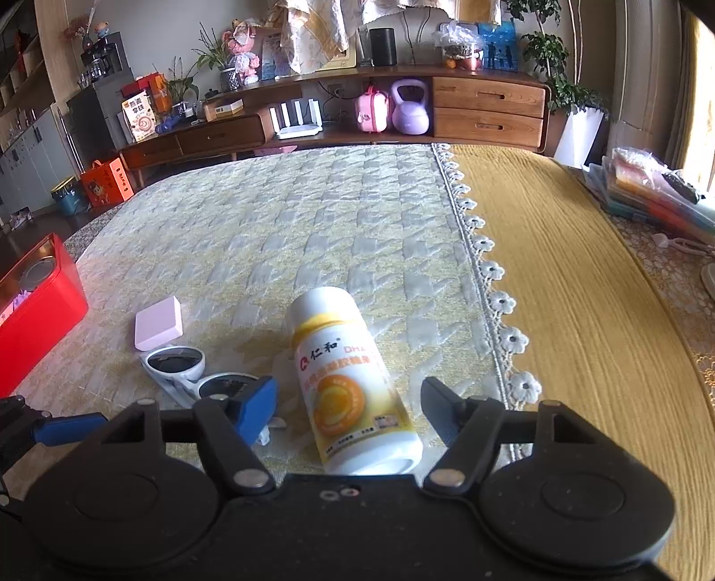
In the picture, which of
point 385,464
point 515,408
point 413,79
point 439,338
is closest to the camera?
point 385,464

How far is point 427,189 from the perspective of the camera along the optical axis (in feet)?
1.141

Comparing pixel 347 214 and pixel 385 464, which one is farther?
pixel 347 214

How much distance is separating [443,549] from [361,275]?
231mm

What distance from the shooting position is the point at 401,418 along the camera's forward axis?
0.444ft

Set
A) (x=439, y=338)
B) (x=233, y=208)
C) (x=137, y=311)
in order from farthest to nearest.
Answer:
(x=233, y=208) > (x=137, y=311) > (x=439, y=338)

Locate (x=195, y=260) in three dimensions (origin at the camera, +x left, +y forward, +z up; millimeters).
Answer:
(156, 309, 45)

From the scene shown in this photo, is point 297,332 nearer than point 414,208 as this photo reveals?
Yes

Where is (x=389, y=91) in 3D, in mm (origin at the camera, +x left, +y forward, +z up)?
(-178, 1309, 990)

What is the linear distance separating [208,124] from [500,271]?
1.807 metres

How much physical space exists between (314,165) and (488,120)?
1.179 m

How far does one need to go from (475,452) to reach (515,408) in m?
0.126

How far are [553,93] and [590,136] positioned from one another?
0.978 ft

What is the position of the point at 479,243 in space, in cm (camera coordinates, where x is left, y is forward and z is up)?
(-11.2, 27.2, 5.4)

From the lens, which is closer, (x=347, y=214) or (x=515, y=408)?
(x=515, y=408)

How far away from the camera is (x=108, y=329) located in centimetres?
25.7

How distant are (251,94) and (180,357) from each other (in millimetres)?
1759

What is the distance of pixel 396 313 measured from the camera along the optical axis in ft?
0.756

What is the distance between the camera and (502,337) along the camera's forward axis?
0.203m

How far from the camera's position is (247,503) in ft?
0.160

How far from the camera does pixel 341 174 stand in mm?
399

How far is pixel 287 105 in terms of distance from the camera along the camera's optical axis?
4.967 ft

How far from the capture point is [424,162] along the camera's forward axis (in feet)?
1.317
